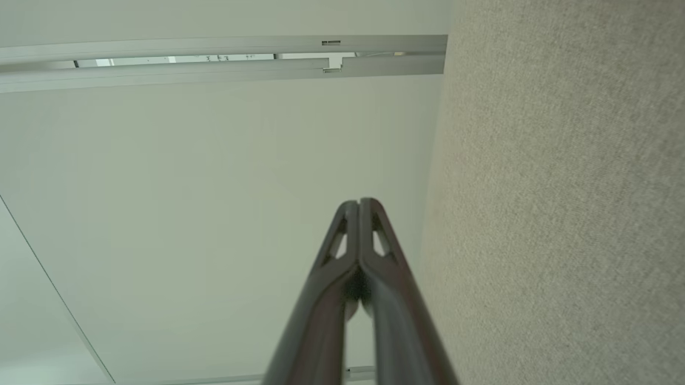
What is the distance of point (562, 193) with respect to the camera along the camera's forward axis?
192mm

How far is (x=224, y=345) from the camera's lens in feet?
3.783

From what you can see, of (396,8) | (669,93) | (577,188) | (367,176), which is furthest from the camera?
(367,176)

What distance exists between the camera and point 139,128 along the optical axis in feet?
2.461

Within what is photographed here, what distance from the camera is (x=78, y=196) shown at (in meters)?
0.837

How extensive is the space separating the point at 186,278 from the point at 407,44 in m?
0.803

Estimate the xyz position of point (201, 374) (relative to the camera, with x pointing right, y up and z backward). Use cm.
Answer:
(-47.2, -61.3, -124.4)

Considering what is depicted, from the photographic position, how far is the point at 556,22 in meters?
0.186

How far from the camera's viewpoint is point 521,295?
239mm

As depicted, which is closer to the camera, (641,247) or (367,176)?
(641,247)

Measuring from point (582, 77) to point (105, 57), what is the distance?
2.545 feet

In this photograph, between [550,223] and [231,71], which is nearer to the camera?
[550,223]

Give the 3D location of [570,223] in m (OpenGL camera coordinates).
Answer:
(0.118, -0.016, -0.186)

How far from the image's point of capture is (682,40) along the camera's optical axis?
0.398 feet

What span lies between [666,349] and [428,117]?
0.665 meters

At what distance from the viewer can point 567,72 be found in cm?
18.1

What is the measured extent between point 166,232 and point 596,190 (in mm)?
918

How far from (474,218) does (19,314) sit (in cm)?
134.2

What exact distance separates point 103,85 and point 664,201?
838mm

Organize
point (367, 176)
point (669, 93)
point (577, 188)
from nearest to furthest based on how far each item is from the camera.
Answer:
point (669, 93) < point (577, 188) < point (367, 176)

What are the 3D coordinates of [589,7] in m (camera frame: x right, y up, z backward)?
(0.115, 0.086, -0.162)

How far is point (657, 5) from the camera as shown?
0.423 feet

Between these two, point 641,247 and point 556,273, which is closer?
point 641,247
